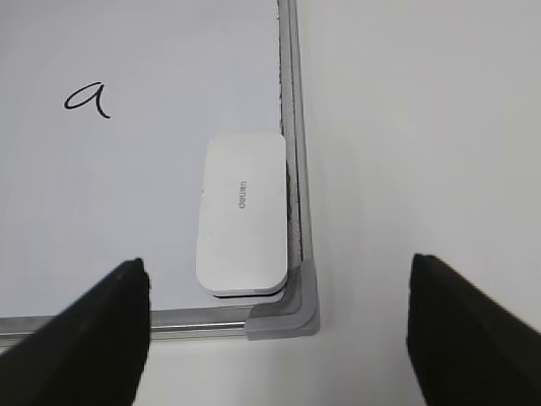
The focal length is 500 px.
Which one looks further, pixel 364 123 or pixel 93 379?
pixel 364 123

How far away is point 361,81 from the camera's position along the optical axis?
1.480 feet

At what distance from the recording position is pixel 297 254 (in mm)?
348

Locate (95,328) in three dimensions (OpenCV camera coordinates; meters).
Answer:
(-0.031, 0.022, 0.090)

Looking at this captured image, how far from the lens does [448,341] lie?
0.10 metres

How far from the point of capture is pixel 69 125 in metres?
0.45

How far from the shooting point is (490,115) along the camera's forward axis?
41.5 cm

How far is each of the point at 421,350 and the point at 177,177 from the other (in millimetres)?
318

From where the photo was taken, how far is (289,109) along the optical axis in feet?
1.40

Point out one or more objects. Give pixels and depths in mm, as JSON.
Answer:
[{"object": "eraser", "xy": [244, 213], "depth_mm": 352}]

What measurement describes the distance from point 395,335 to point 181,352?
13.8 centimetres

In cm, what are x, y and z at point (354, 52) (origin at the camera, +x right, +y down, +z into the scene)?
(8.1, -14.5, 47.4)

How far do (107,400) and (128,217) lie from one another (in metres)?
0.30

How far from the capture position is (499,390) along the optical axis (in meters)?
0.08

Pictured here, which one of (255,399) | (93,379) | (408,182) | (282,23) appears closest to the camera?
(93,379)

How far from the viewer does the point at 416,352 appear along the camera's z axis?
4.46 inches

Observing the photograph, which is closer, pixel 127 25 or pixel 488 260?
pixel 488 260

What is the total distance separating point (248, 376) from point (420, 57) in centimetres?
32.5
